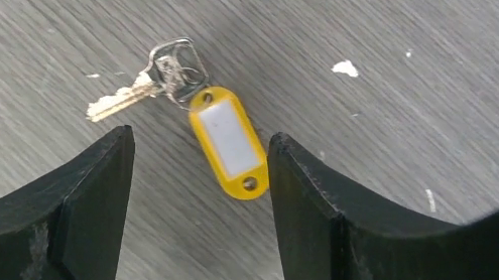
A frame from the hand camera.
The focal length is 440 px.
Horizontal alignment with the yellow tag requires moving which way, left or right?
Right.
Let me know the depth of the yellow tag. Answer in centimetres. No need to be exact.
Roughly 18cm.
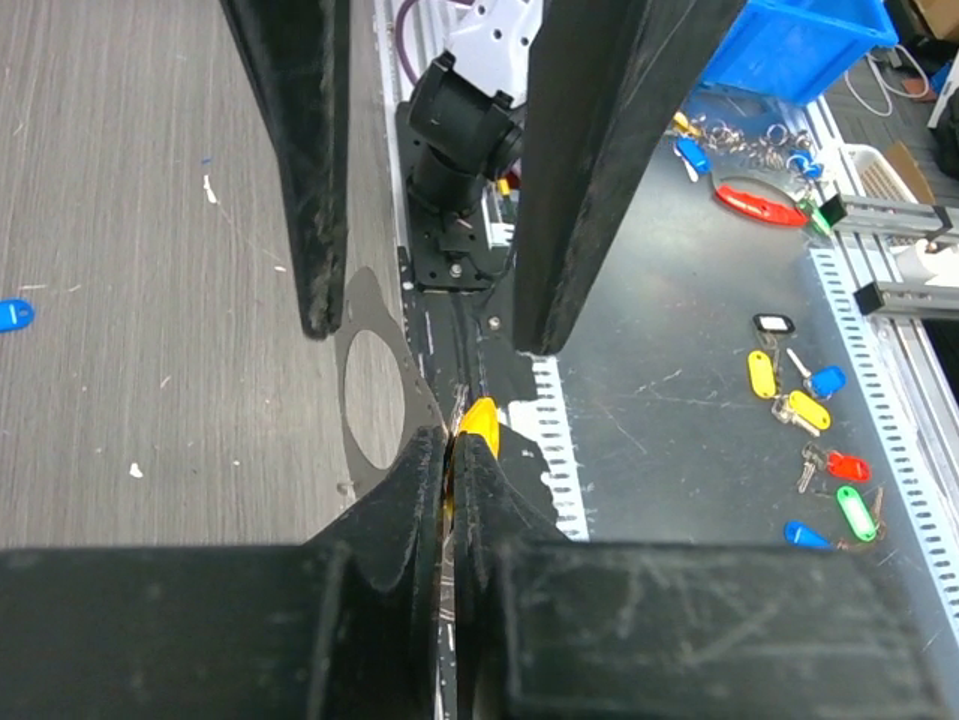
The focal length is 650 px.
Horizontal alignment with the blue key at (3, 315) requires moving which way, left or right?
Left.
Let me know the depth of the blue key at (3, 315). Answer in centimetres. No need to be exact.
Roughly 43cm.
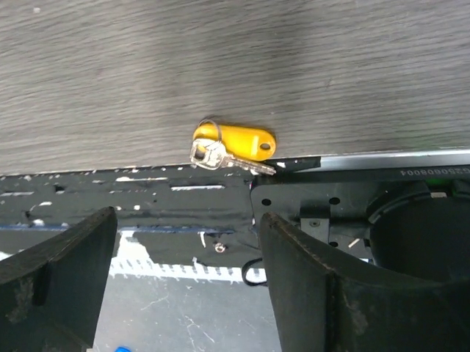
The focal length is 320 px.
Horizontal alignment with the yellow key requires moving which way, left or right?
Right.
Let me know the depth of the yellow key. Answer in centimetres. No need to be exact.
Roughly 18cm.
